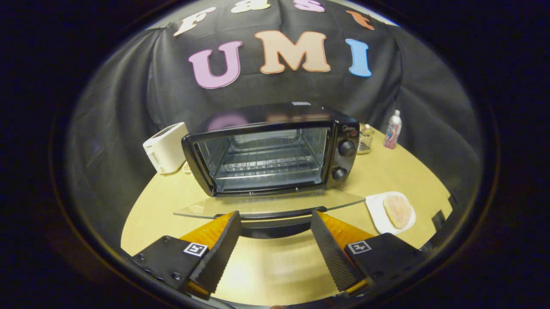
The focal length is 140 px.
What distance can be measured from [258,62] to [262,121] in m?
0.54

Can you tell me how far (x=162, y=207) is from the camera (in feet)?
0.91

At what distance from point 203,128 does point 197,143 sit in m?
0.03

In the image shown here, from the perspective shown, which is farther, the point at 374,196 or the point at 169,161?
the point at 169,161

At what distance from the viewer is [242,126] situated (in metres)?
0.21

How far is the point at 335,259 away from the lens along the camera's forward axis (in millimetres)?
62

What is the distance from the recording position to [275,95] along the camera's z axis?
62.6cm

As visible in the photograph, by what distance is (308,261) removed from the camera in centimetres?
17.5

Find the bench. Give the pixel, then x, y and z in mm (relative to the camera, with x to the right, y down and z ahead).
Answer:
(386, 176), at (330, 56, 331)

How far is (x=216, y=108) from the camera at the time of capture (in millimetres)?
635

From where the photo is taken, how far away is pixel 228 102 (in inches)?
24.63

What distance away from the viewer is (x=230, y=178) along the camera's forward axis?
0.30 metres

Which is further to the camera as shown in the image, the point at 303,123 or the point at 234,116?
the point at 234,116

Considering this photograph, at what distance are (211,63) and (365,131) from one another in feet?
2.49

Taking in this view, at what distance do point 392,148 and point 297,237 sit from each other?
55.7 cm

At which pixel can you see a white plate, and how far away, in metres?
(376, 210), 0.234 metres

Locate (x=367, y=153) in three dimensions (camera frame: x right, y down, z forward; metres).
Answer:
(0.325, -0.026, 0.440)

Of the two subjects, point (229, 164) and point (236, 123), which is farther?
point (229, 164)

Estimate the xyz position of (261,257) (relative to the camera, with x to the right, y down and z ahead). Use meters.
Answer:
(-0.028, 0.196, 0.187)
